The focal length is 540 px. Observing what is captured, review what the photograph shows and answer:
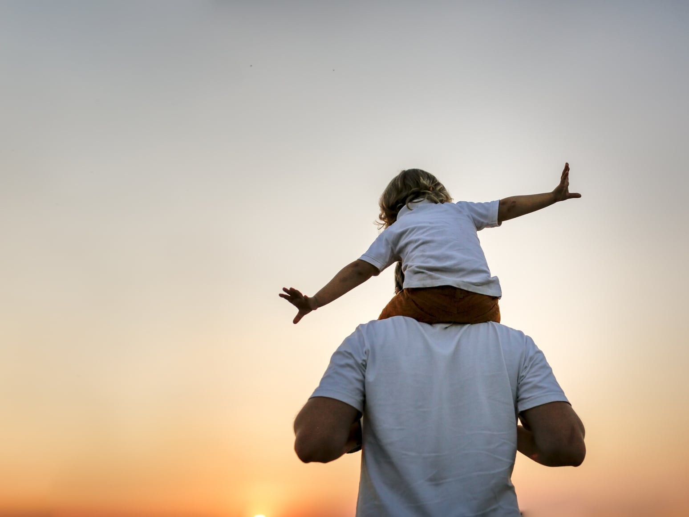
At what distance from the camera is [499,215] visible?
7.48 feet

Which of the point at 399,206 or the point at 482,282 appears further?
the point at 399,206

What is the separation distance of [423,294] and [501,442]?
560 mm

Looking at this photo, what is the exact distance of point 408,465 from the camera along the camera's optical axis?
5.29ft

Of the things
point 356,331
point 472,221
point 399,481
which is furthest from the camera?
point 472,221

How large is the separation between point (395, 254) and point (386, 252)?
39mm

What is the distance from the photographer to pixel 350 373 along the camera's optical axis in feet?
5.81

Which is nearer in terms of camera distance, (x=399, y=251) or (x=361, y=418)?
(x=361, y=418)

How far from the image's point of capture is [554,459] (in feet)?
5.48

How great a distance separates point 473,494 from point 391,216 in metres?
1.29

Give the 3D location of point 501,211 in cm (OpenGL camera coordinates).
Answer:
(66, 20, -228)

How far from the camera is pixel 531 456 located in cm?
177

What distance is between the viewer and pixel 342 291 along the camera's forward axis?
217cm

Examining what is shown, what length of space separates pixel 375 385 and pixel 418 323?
0.94 ft

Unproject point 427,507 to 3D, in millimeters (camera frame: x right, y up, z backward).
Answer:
(237, -710, -1550)

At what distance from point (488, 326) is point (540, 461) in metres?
0.46

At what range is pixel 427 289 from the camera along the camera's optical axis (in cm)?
194

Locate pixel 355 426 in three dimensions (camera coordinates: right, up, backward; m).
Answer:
(0.04, -0.57, -1.83)

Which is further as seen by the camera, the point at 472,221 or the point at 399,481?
the point at 472,221

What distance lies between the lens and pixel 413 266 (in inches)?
79.5

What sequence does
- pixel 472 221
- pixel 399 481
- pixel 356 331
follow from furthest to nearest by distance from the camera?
pixel 472 221 → pixel 356 331 → pixel 399 481

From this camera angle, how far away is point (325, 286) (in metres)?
2.19

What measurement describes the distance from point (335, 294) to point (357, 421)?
525 millimetres
